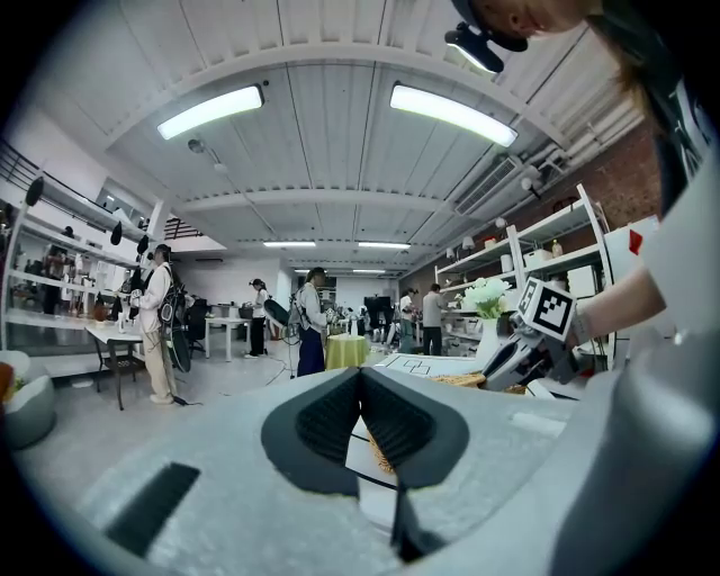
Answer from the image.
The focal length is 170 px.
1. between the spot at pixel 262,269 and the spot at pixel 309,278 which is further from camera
The spot at pixel 262,269, by depth.
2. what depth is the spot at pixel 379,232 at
Approximately 4.07 m.
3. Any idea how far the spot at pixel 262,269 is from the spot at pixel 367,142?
I'd say 4.58 m.
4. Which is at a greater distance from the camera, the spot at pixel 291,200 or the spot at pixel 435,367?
The more distant is the spot at pixel 291,200.
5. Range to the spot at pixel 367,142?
It's about 1.68 m away.
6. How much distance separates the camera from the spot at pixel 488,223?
The spot at pixel 488,223 sits about 2.85 m away.
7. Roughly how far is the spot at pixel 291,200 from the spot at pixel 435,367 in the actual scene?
They're about 2.93 m apart.
